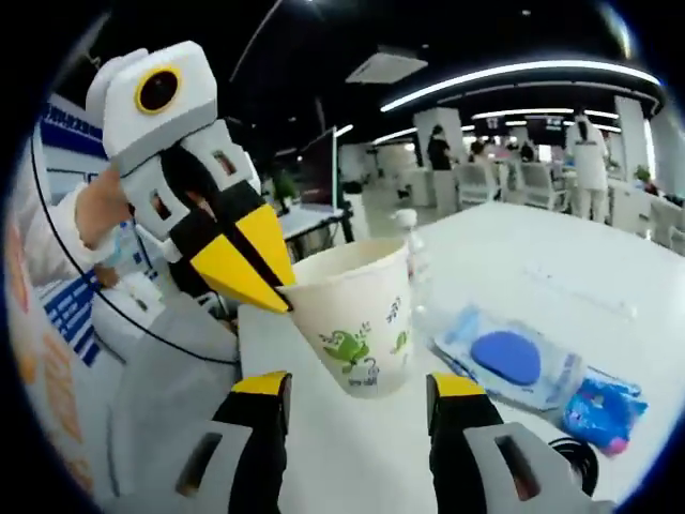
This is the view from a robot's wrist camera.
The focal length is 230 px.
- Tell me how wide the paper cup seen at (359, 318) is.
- Roughly 5.7 cm.
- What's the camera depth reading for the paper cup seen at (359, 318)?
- Roughly 9.2 cm.
